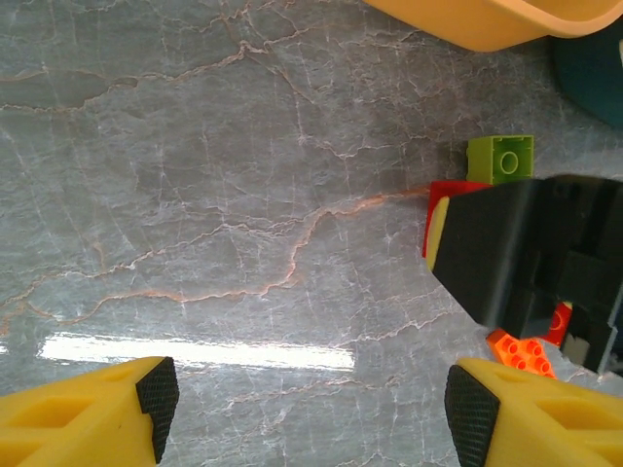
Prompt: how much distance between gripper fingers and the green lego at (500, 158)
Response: 7.4 inches

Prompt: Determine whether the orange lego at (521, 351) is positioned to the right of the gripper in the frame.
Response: Yes

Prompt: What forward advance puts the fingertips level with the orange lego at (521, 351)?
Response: 5.3 inches

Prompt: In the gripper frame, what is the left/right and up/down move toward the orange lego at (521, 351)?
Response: Right: 5.7 inches, down: 4.6 inches

